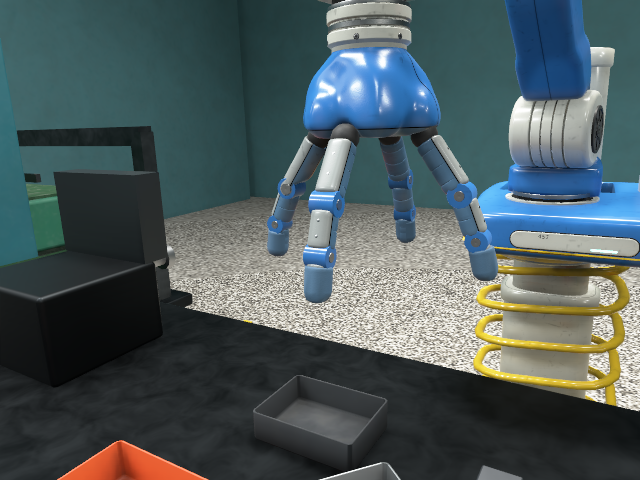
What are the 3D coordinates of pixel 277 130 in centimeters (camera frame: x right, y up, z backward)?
(-69.2, 178.3, -806.9)

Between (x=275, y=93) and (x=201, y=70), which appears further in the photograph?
(x=275, y=93)

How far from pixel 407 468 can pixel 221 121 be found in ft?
24.60

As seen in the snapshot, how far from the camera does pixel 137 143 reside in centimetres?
181.7

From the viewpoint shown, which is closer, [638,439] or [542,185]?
[638,439]

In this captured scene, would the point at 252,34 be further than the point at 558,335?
Yes

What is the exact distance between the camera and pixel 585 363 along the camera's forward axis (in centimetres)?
94.4

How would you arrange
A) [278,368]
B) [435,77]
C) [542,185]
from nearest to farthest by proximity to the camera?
[542,185]
[278,368]
[435,77]

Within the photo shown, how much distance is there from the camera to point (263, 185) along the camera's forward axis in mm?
8465

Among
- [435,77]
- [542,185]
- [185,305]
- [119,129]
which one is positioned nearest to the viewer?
[542,185]

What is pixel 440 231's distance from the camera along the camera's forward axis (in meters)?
5.58

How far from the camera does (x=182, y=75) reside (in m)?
6.90

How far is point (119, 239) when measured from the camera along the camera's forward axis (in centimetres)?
102.9

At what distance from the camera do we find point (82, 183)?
105.2 cm

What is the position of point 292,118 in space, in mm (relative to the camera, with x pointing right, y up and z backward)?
(-437, 1930, -7871)

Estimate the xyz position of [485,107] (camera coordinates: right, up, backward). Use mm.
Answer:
(2118, 1696, -6342)

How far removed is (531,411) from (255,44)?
26.391ft

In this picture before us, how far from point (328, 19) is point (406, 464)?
0.55 metres

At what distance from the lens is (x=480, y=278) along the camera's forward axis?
1.140 feet

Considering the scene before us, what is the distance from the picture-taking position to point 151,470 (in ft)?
1.99

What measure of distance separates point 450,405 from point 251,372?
353mm

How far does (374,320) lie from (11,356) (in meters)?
2.48

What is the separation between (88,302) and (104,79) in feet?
18.97
